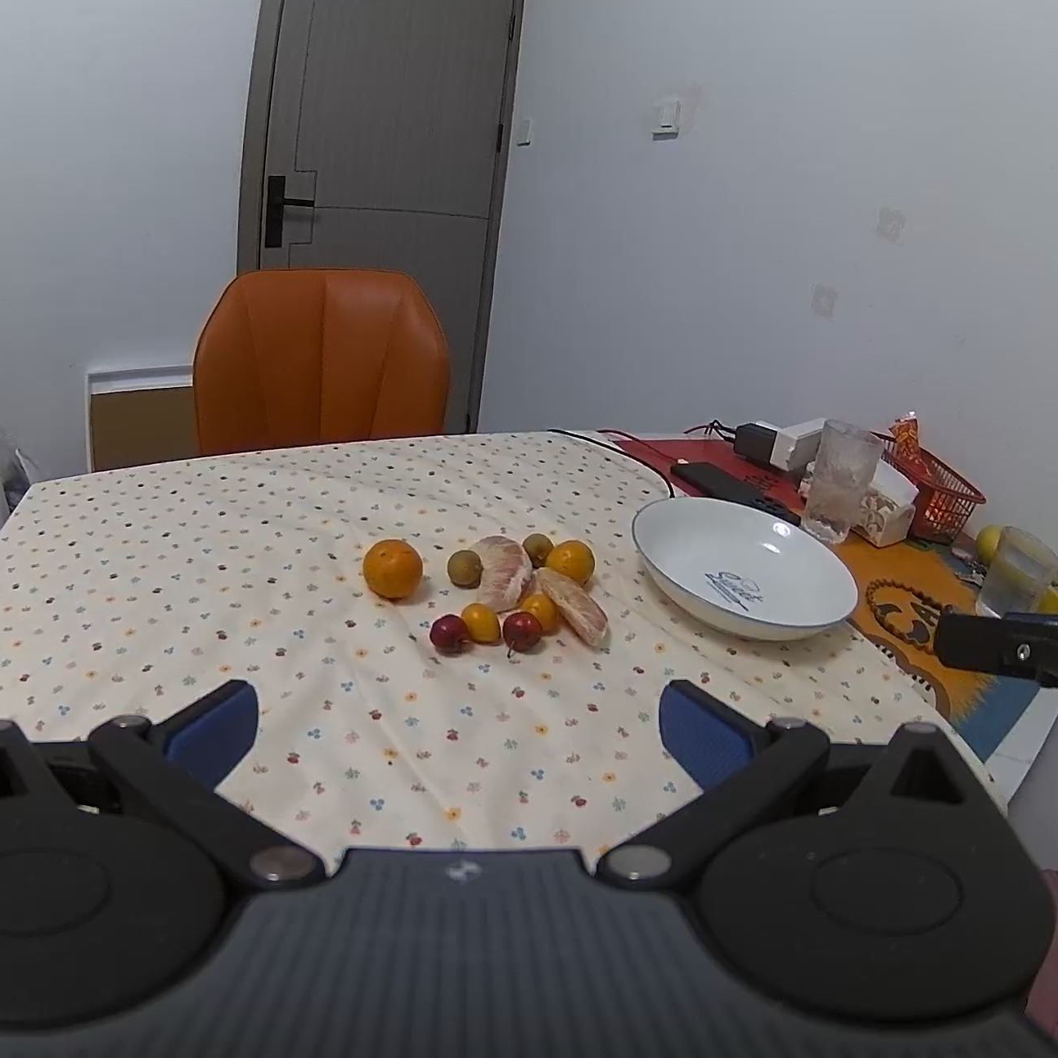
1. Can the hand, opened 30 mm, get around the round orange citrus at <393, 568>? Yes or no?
No
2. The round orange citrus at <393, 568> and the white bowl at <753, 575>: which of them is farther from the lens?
The white bowl.
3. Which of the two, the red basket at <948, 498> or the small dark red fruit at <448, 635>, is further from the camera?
Probably the red basket.
